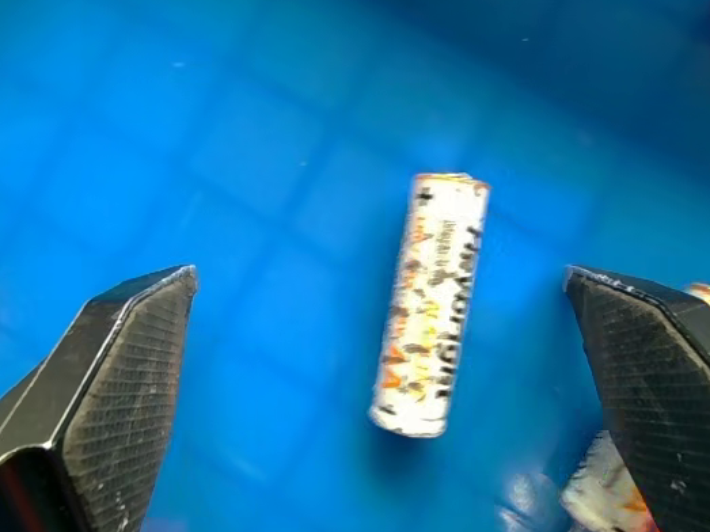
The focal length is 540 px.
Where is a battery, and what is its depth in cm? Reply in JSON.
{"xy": [437, 268], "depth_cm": 9.9}
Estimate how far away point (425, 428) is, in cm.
9.9
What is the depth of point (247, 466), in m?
0.115
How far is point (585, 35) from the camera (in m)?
0.108
